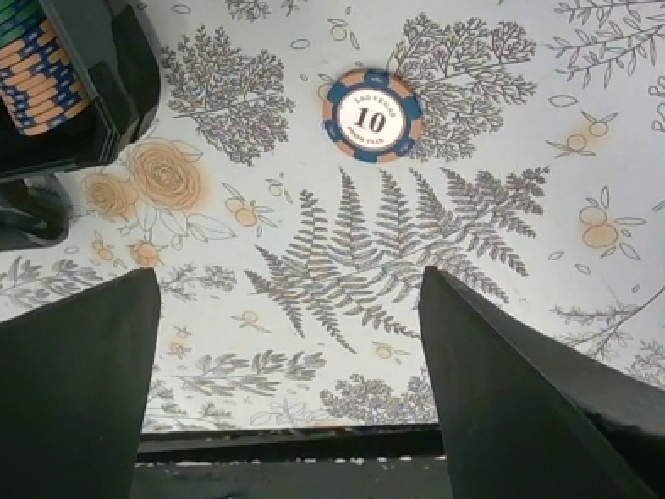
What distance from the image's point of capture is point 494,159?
262mm

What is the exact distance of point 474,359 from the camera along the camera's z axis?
0.360 ft

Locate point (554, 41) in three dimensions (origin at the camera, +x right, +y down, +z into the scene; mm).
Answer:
(76, -72, 228)

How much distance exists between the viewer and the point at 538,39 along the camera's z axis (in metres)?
0.229

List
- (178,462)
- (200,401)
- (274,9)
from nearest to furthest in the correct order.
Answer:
(274,9), (200,401), (178,462)

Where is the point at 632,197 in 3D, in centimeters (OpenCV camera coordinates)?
(11.3, -2.0, 25.5)

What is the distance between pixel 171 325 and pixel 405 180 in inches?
7.00

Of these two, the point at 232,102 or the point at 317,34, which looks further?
the point at 232,102

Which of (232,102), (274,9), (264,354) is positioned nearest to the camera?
(274,9)

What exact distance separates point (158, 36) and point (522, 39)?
0.476 ft

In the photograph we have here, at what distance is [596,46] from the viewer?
22.5 cm

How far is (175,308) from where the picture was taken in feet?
1.223

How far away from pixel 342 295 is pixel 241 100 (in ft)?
0.358

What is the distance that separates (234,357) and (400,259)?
5.15 inches

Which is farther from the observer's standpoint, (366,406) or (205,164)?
(366,406)

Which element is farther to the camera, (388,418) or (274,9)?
(388,418)

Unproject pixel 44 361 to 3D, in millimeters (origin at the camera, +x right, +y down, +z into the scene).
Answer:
(-39, 15, 89)

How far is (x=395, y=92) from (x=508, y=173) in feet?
0.182

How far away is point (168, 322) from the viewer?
1.254 ft

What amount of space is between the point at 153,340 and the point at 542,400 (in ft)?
0.293

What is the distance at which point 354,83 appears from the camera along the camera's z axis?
0.835ft

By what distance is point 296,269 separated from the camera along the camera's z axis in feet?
1.077

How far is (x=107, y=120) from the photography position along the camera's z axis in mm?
239
